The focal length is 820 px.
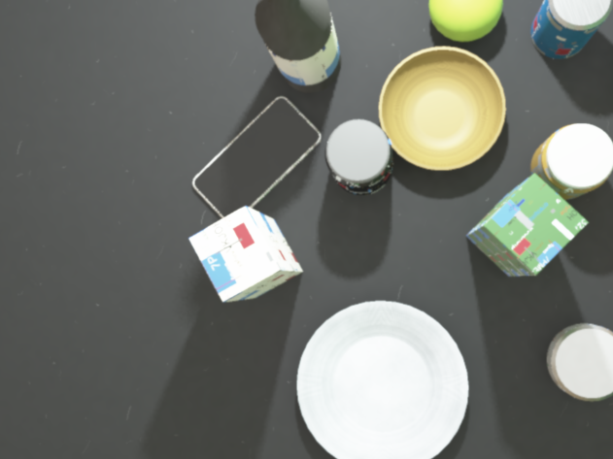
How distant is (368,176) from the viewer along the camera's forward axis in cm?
88.0

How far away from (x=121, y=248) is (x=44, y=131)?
18.4 cm

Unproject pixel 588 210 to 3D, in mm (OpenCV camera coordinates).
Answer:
(330, -23, 965)

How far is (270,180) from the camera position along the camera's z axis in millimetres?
1000

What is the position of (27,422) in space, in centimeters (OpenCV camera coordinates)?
(-35.0, 24.3, 102.4)

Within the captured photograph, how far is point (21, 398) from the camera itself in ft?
3.368

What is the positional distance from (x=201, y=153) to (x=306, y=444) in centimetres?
37.8

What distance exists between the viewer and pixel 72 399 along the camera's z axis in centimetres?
101.9

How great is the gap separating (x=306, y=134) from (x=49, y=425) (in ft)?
1.590

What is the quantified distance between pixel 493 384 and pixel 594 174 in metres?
0.272

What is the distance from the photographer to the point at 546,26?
90.4 cm

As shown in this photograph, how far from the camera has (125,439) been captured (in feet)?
3.310

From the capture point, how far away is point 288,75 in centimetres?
94.2

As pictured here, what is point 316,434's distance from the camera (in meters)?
0.960

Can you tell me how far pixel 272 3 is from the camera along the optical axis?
758 millimetres

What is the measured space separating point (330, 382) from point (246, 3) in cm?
48.0

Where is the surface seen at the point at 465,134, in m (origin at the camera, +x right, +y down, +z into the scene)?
(0.190, -0.114, 0.982)

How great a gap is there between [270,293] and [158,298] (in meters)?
0.140
